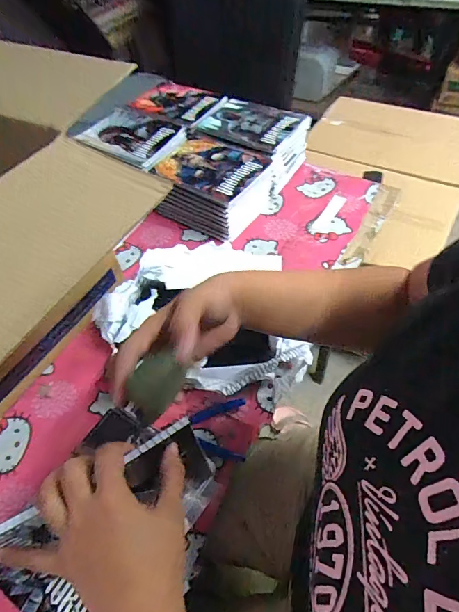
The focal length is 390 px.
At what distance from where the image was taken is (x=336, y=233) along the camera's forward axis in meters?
0.769

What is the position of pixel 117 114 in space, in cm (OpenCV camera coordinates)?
(-25.2, -43.1, 86.8)

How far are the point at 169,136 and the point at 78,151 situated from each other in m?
0.377

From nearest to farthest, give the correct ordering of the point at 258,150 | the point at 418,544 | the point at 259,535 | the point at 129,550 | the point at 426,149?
the point at 418,544
the point at 129,550
the point at 259,535
the point at 258,150
the point at 426,149

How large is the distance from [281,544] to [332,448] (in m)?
0.324

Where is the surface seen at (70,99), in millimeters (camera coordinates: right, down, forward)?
(-235, -306, 571)

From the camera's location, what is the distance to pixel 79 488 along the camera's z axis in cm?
27.8

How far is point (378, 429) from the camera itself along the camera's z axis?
24.0 cm

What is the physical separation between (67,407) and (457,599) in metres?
0.546

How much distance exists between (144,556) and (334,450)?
0.145 m

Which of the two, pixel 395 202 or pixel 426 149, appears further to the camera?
pixel 426 149

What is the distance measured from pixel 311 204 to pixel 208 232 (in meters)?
0.233

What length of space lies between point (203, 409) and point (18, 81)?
1.813 ft

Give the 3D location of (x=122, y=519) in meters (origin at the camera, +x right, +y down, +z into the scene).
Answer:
(-0.074, 0.147, 0.266)

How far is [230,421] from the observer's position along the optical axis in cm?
54.6

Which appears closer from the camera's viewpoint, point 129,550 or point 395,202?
point 129,550

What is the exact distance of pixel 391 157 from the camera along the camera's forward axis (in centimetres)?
124.0

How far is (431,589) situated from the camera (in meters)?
0.171

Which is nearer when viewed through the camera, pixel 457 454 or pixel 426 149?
pixel 457 454

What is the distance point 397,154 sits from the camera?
1.247 m

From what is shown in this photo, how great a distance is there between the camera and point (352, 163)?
1.218 m

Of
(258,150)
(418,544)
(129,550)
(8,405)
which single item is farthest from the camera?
(258,150)

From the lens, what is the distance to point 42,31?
4.399 feet
